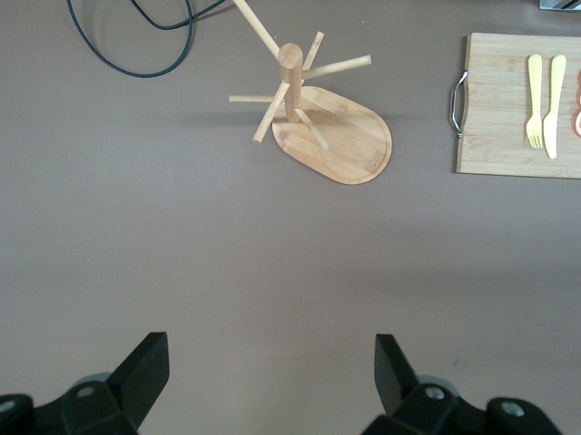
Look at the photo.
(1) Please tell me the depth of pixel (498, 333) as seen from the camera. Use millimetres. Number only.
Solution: 660
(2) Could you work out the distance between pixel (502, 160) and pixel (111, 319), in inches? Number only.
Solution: 30
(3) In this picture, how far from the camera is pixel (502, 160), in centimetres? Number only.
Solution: 62
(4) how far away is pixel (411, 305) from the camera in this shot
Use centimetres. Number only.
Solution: 66
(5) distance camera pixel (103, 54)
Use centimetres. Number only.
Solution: 62
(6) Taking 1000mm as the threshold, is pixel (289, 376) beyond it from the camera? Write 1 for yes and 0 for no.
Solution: 0
